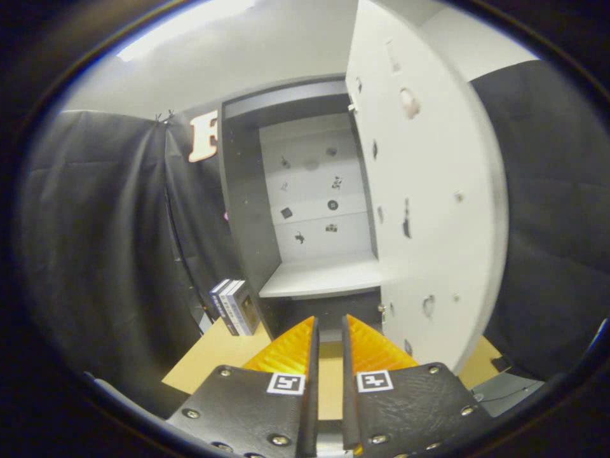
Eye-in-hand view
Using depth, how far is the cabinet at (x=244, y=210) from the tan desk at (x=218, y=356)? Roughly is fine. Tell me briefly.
~66 centimeters
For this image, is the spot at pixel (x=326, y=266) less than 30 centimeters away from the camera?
no
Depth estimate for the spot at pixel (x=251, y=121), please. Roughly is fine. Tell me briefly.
The depth is 58 centimeters.
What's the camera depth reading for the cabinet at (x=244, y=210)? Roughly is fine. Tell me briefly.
The depth is 55 centimeters.
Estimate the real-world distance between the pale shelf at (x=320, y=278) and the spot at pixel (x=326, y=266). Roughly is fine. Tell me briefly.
Best guess: 10 centimeters.
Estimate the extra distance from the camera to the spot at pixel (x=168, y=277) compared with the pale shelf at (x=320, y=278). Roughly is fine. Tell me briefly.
Estimated 36 centimeters.
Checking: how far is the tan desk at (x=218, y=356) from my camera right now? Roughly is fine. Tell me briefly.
It's about 63 centimeters away.
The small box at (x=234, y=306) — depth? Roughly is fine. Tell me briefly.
It's roughly 75 centimeters from the lens.
